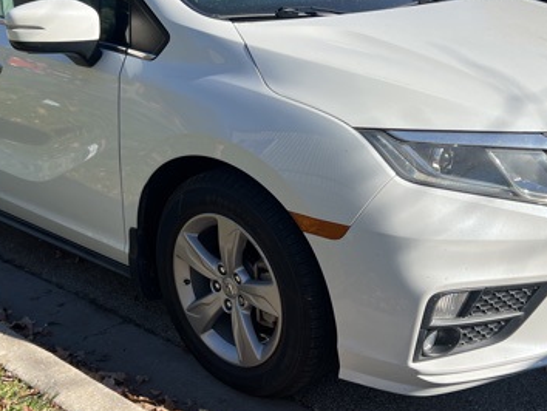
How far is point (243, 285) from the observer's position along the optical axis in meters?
2.85

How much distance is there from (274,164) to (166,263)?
762 mm

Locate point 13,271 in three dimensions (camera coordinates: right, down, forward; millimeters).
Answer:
(-1360, 342, 4305)

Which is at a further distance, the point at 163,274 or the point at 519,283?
the point at 163,274

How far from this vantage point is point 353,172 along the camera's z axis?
241 centimetres

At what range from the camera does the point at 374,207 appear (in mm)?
2378

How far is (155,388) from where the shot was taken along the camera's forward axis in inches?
126

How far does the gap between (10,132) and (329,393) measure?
5.98 ft

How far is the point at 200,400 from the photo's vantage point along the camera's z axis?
10.2 feet

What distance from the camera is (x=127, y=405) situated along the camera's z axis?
9.19 ft

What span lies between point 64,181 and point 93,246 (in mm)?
298

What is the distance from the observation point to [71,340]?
3.58 m

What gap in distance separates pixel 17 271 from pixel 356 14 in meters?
2.30

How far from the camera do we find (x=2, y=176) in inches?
152

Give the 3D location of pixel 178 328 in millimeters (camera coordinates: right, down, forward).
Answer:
(-372, 479, 3235)

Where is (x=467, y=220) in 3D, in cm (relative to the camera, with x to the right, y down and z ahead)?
(55, 4, 236)

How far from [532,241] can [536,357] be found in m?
0.40

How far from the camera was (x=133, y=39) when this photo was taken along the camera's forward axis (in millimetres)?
3077

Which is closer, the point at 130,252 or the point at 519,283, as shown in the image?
the point at 519,283

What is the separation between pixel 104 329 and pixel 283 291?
51.4 inches

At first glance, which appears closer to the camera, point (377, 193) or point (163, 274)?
point (377, 193)
